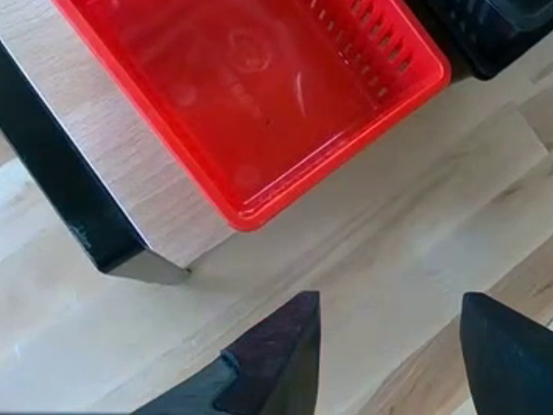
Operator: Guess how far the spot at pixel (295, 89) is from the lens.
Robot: 279 millimeters
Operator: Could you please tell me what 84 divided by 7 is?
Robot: 12
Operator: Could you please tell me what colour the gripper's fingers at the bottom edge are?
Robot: Black or very dark
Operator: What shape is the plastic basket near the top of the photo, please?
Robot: Rectangular with rounded corners
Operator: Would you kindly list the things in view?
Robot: A plastic basket, a black object at the top right, a dark-edged block-like object on the left, gripper fingers and a wood-look surface
